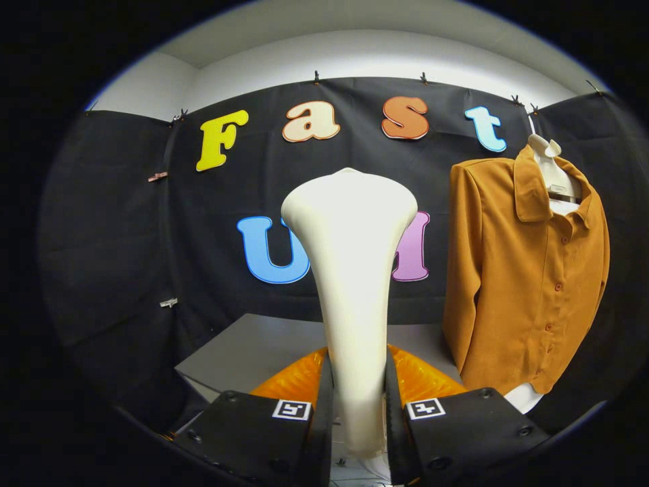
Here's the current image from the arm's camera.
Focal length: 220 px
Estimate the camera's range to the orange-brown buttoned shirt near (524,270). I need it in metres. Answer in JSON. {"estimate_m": 0.245}
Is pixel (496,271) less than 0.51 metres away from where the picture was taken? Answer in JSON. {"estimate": true}
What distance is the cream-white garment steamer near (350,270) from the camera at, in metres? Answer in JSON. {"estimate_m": 0.111}
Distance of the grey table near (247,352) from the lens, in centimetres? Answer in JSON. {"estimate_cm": 40.1}
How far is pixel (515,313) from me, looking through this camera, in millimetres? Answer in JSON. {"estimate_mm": 249}
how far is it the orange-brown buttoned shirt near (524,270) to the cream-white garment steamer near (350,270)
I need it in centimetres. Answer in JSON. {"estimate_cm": 33.3}
